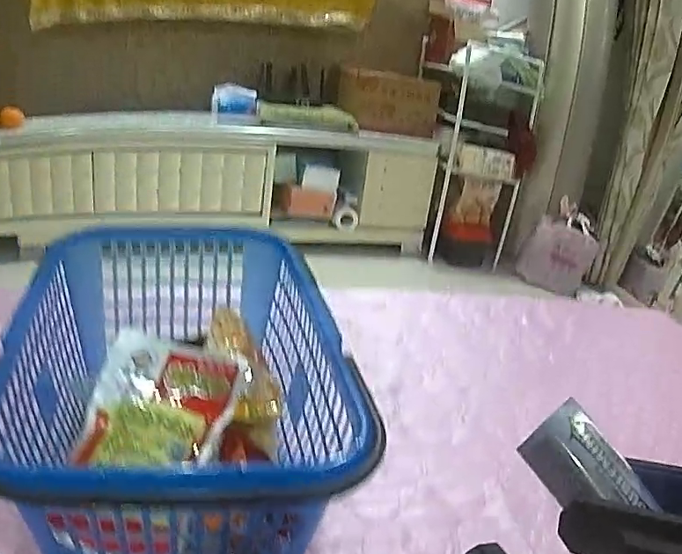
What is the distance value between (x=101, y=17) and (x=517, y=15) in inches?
61.59

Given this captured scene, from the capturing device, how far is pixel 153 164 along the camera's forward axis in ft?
5.07

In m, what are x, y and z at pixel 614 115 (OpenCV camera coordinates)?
(1.113, -0.686, 1.909)

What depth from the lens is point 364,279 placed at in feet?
5.58

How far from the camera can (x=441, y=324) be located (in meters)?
0.61

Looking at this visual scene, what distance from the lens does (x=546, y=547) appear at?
0.34 metres

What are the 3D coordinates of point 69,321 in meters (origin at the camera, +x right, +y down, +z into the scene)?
(-0.198, 0.028, 0.358)

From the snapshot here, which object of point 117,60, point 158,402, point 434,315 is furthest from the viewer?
point 117,60

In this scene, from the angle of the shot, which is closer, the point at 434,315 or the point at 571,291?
the point at 434,315

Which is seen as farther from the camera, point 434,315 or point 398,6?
point 398,6

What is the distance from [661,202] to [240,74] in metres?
1.84

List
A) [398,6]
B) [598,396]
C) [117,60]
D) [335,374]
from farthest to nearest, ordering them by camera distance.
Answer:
1. [398,6]
2. [117,60]
3. [598,396]
4. [335,374]

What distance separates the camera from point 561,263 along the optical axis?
1.90 meters

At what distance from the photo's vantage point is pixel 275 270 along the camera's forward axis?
384 millimetres

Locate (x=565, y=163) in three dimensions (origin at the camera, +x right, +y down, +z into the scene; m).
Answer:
(0.865, -0.461, 1.917)

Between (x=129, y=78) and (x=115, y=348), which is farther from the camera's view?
(x=129, y=78)

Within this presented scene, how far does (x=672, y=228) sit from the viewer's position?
2355 millimetres

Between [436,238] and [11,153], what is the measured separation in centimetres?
144.3

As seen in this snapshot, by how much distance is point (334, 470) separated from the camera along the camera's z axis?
197 millimetres

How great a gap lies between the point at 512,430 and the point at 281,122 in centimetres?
139.3

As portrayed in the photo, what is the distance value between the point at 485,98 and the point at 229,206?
0.95 meters

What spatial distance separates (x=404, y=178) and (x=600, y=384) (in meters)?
1.35

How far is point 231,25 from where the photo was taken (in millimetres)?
1744
